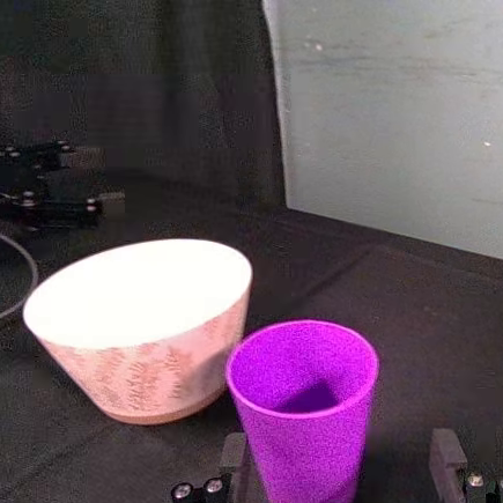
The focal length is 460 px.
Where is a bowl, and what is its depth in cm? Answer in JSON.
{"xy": [147, 363], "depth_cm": 23.5}
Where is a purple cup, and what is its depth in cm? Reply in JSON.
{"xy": [300, 416], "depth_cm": 16.8}
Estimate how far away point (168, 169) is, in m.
0.902
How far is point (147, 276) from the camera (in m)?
0.339
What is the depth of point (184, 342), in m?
0.239
